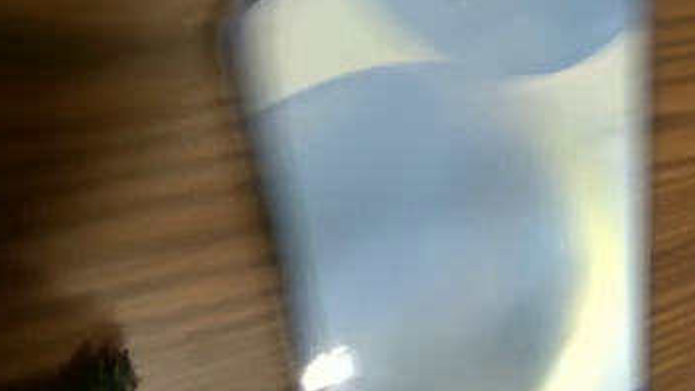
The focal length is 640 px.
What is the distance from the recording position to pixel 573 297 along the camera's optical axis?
128 millimetres

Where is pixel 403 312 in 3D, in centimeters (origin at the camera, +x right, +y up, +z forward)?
(1.0, -2.1, 11.4)

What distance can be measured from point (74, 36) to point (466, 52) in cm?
5.6

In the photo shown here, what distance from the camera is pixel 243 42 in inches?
3.67

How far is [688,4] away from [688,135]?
30 millimetres

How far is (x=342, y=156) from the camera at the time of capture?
3.97 inches

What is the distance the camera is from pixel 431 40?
0.324 feet

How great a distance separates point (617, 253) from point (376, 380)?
0.06m

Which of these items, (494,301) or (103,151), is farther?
(494,301)

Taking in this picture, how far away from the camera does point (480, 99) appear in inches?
4.15

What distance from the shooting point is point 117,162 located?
94 mm

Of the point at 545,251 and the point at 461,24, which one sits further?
the point at 545,251

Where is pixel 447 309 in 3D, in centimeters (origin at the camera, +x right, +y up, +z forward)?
(1.9, -2.1, 11.7)

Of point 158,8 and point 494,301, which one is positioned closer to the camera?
point 158,8

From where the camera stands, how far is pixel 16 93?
0.285ft

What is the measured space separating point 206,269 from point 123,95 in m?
0.03

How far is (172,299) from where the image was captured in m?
0.10

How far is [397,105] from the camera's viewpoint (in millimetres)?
101

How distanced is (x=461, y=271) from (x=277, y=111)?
4.6 cm

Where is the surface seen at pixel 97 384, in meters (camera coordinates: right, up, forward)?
(-0.034, -0.026, 0.095)
